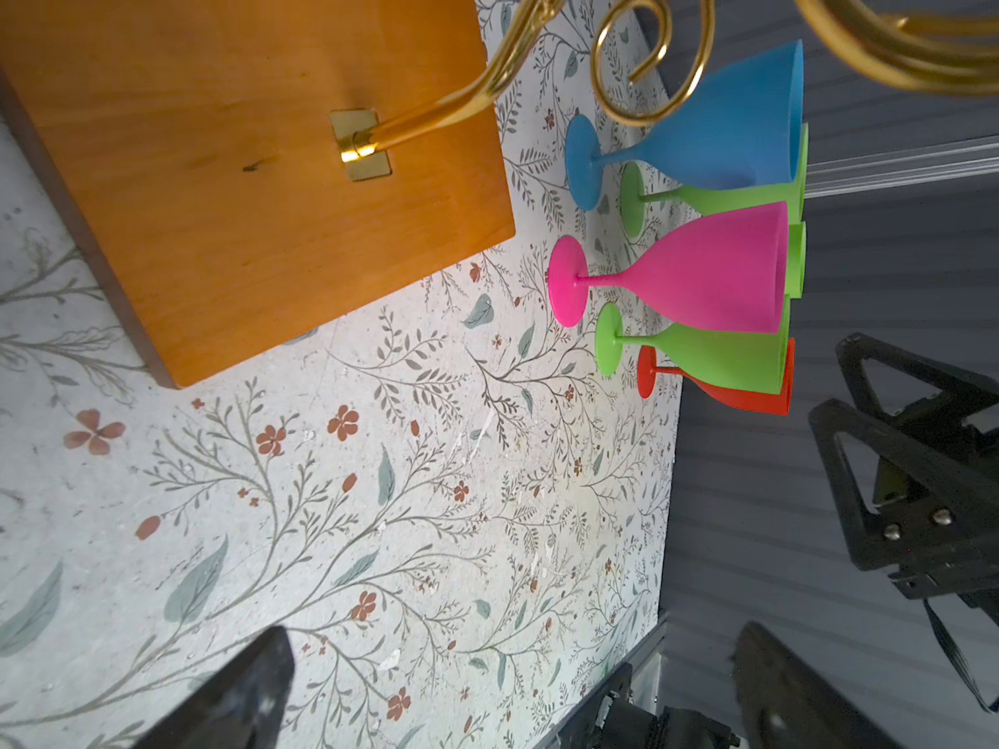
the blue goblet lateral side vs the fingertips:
right
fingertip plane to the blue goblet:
28.9 cm
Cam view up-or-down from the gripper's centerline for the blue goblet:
up
